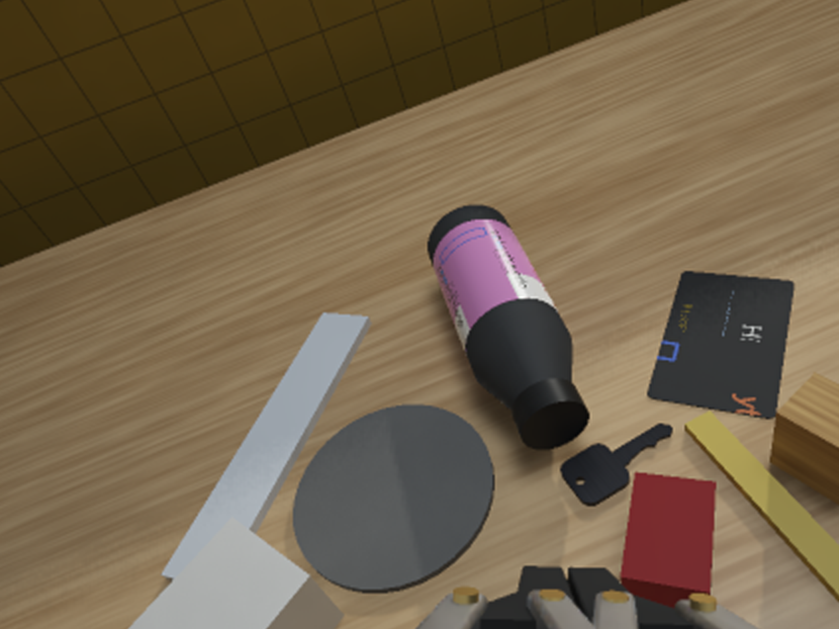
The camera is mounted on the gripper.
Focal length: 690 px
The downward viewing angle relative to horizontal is 42 degrees.
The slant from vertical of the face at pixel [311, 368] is 90 degrees.
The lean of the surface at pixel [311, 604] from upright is 0 degrees.
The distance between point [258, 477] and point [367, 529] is 6.6 cm.
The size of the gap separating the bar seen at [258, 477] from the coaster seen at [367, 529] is 1.0 cm.
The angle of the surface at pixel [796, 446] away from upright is 0 degrees.
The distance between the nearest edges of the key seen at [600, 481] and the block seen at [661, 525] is 0.9 cm.
